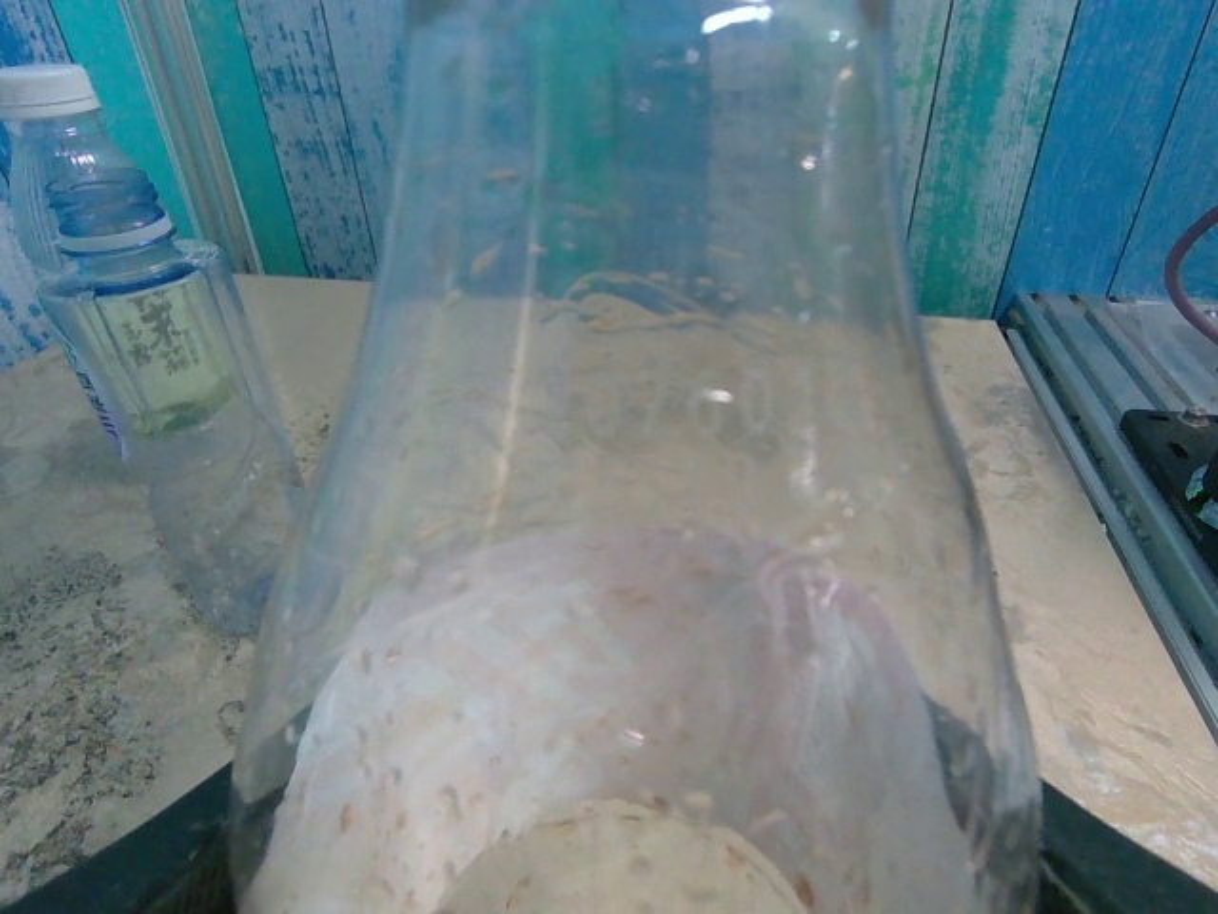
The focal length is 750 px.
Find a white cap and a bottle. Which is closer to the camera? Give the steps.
White cap: at (40, 90), depth ≈ 31.2 cm
Bottle: at (145, 305), depth ≈ 22.9 cm
Depths: 22.9 < 31.2
Closer to the camera: bottle
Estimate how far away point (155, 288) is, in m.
0.230
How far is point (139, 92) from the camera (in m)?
0.634
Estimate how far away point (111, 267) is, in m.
0.226
